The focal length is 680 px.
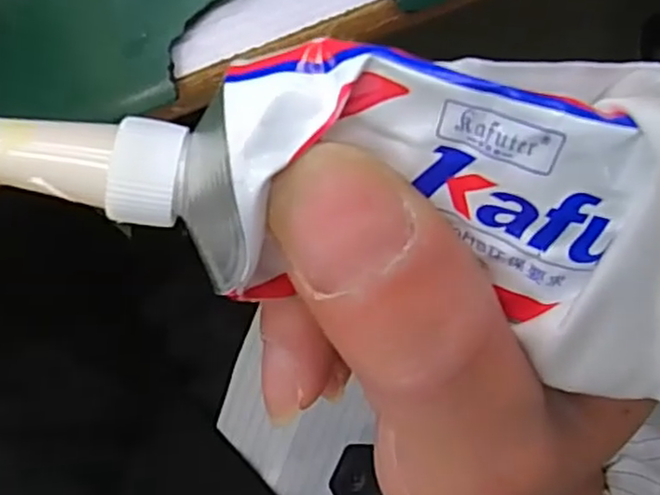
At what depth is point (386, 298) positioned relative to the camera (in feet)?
0.284

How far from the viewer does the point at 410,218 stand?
8.8 centimetres

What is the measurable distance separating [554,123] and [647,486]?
0.484ft

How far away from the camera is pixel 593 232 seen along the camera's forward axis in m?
0.085

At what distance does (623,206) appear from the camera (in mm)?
82

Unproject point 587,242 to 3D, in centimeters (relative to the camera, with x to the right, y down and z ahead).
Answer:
(3.5, -0.1, 8.6)

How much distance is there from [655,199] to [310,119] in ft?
0.145

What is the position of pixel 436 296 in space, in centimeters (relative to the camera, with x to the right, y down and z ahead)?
(1.4, 0.6, 8.7)

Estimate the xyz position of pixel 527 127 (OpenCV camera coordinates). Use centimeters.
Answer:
(2.4, -1.4, 7.8)

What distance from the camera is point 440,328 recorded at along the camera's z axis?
8.7 centimetres

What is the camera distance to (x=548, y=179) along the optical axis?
0.081m

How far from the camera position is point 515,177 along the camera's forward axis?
82mm

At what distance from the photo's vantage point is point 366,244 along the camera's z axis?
87 mm

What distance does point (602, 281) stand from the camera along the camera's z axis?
8.6cm
